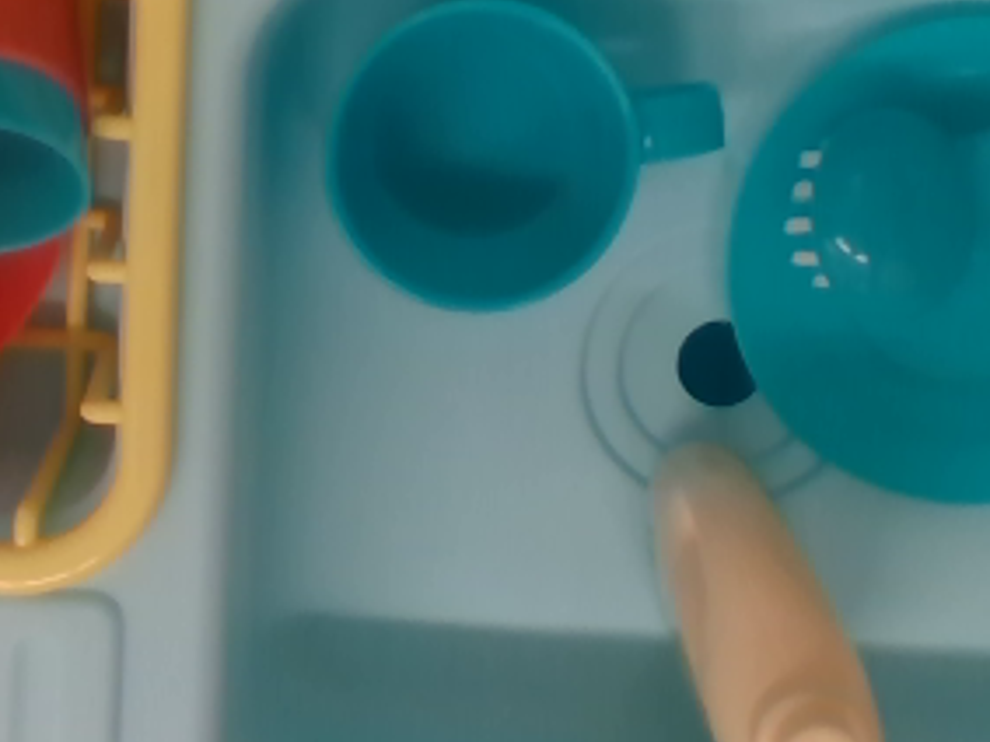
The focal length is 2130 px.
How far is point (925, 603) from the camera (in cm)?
44.8
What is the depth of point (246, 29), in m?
0.371
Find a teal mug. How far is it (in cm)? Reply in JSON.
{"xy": [491, 138], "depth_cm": 43.4}
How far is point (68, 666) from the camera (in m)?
0.380
